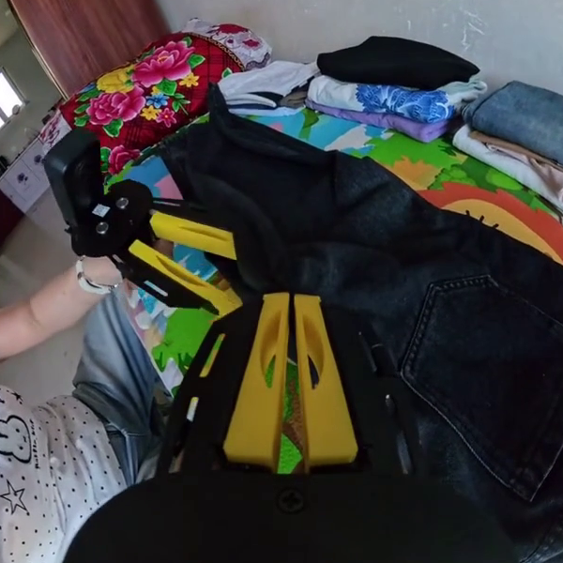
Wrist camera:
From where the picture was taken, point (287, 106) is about eight hundred nineteen millimetres away.
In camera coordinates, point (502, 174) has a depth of four hundred sixty-seven millimetres.
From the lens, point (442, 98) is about four hundred eighty millimetres away.
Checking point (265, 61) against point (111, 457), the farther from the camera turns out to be point (265, 61).
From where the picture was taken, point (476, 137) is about four hundred eighty-four millimetres away.
